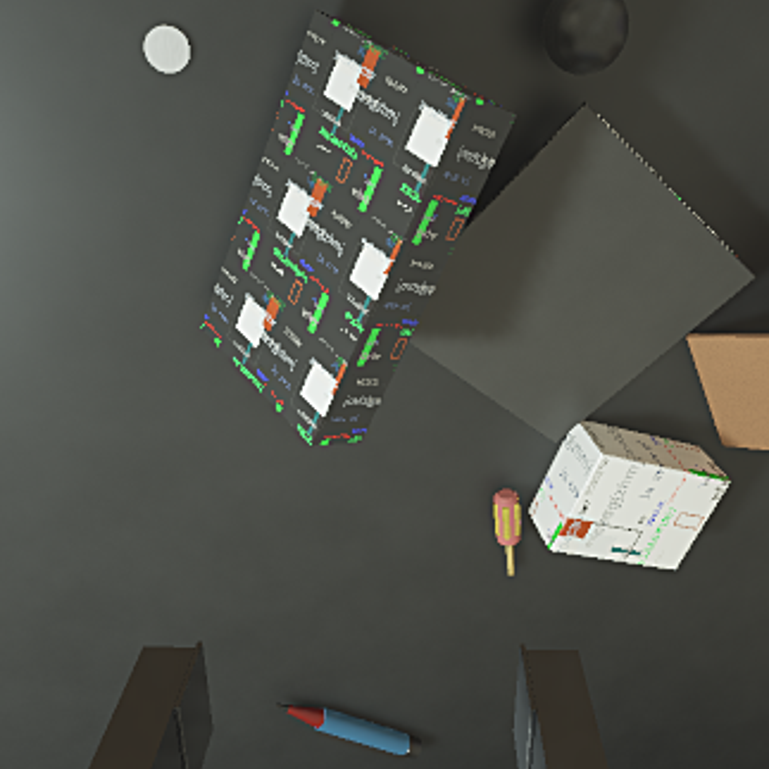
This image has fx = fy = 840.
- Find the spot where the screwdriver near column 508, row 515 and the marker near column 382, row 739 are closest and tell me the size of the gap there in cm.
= 18
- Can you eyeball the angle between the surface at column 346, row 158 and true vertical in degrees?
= 28
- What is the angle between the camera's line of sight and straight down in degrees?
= 31
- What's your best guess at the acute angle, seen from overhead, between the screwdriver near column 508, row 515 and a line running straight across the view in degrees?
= 82
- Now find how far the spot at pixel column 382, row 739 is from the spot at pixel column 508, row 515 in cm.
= 23
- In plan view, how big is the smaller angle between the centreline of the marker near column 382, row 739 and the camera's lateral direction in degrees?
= 37
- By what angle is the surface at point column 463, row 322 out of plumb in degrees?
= 80
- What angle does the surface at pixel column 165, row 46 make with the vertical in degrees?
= 90
